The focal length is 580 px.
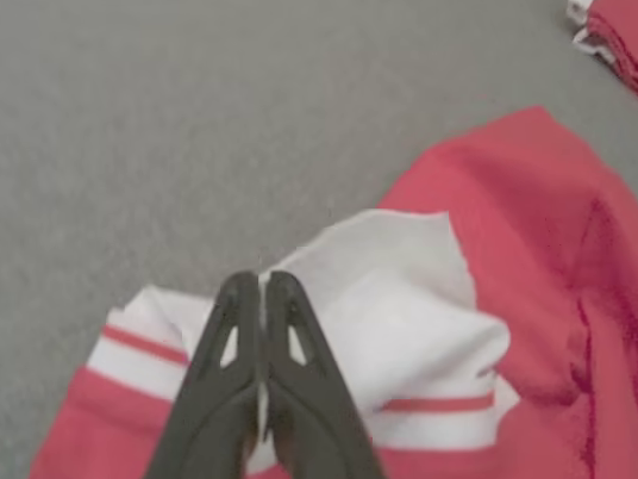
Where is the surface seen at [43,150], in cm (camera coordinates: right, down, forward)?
(-9.8, -3.2, 19.8)

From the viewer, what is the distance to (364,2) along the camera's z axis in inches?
14.19

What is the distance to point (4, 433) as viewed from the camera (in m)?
0.144

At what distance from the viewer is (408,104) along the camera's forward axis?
0.311 meters

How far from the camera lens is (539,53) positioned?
42.6 cm

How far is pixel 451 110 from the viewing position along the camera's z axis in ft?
1.071

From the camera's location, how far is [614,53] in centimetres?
44.3

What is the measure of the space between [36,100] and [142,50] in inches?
2.32

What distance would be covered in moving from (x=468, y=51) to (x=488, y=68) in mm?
17

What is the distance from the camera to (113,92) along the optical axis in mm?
229

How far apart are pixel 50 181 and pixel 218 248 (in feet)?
0.204

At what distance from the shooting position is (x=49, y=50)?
0.750 feet

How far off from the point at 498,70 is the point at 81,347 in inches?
12.45

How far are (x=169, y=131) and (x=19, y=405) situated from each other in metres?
0.120

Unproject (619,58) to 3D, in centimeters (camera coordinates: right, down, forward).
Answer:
(21.8, -13.2, 44.2)

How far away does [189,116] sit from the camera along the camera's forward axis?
238 millimetres

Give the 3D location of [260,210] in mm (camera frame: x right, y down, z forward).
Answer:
(-23, -11, 224)
